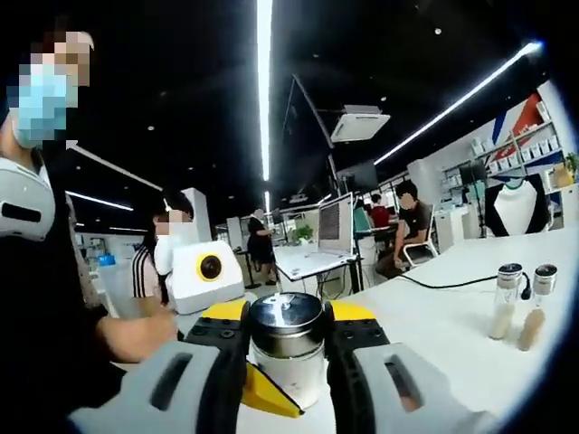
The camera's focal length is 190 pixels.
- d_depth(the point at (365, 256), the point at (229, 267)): 1.79 metres
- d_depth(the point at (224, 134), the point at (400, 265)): 1.46 metres
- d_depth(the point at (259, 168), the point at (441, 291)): 4.51 metres
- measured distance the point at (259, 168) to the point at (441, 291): 4.89 metres
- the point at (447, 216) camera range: 2.38 metres
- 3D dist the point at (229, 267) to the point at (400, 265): 1.97 metres
